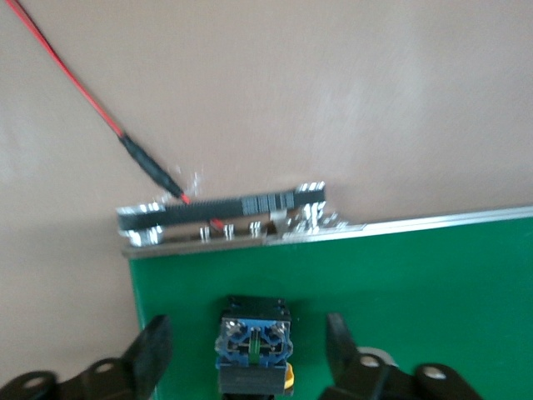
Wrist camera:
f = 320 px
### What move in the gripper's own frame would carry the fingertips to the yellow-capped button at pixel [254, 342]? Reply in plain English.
That's 0.003 m right, 0.006 m down and 0.004 m back.

